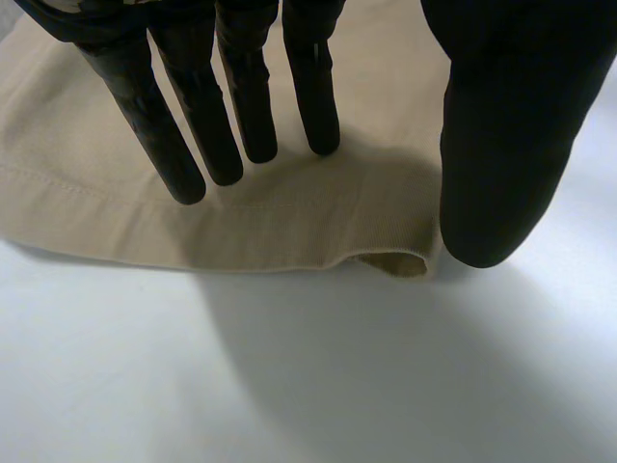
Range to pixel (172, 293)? Approximately 14.8cm.
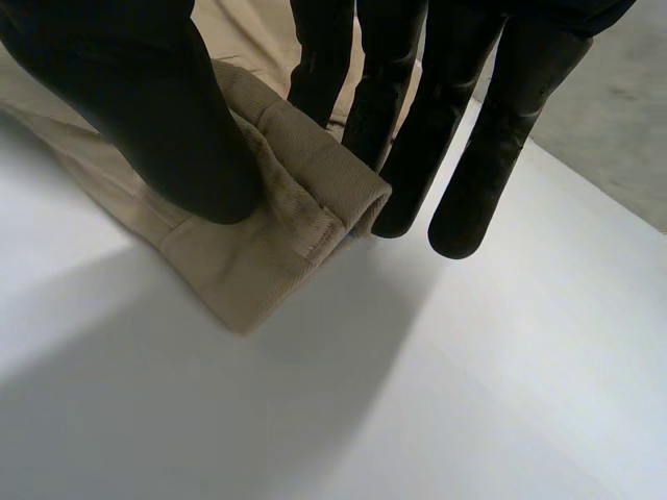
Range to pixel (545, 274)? Approximately 24.8cm.
